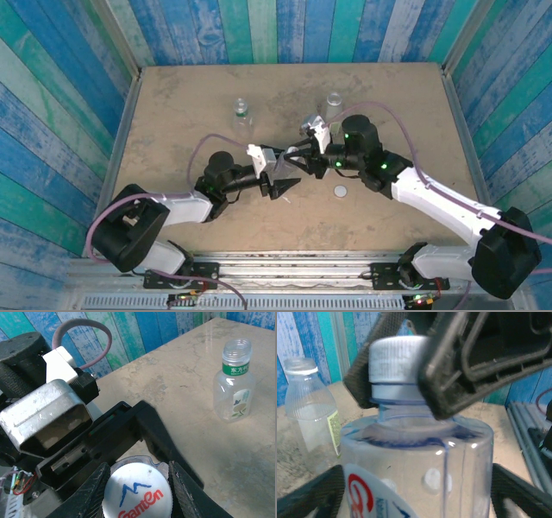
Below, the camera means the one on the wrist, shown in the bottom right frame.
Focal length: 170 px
### Give the distance from the end effector fingertips to the ribbed bottle at [307, 406]. Spell it out.
two hundred fifteen millimetres

